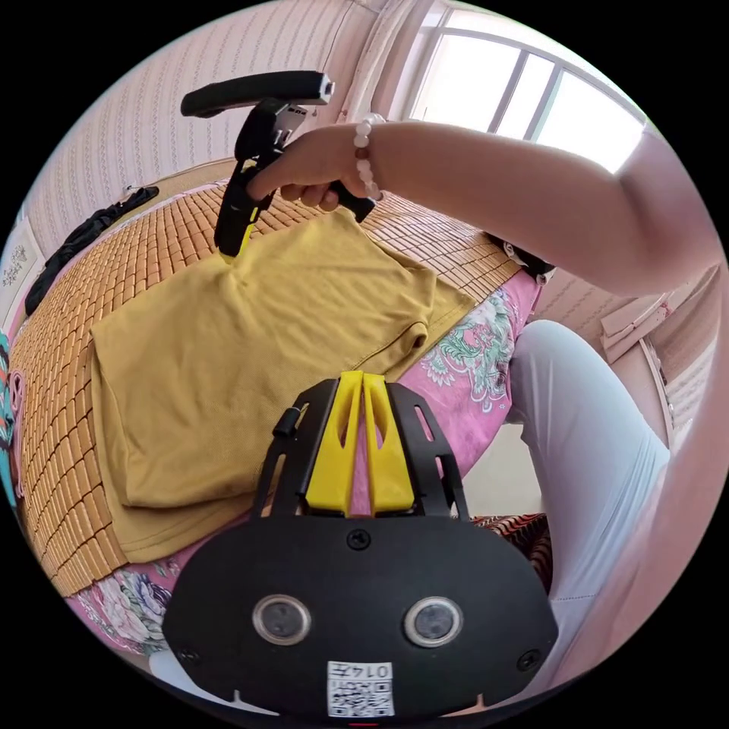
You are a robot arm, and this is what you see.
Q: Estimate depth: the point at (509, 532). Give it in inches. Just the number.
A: 10.3
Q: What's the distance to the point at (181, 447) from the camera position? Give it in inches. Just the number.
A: 5.1
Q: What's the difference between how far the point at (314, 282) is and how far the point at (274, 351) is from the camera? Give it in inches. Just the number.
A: 2.3
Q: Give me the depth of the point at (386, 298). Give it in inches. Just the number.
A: 10.3
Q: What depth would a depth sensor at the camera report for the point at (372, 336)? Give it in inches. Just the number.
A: 8.9
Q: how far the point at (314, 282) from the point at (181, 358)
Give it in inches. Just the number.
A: 7.0
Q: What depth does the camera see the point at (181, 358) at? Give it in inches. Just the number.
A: 6.5
